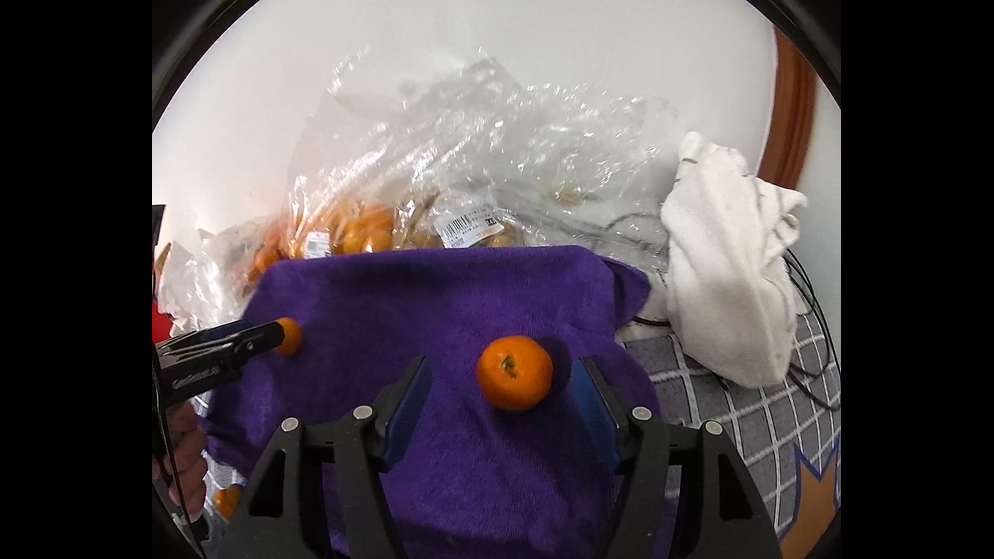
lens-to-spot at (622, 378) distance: 119 mm.
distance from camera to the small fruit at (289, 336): 169 mm.
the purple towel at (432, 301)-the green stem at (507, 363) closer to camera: The green stem.
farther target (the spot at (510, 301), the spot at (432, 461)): The spot at (510, 301).
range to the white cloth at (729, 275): 120 mm.
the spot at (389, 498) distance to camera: 112 mm.
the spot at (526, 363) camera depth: 129 mm.
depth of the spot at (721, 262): 126 mm.
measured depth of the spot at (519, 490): 114 mm.
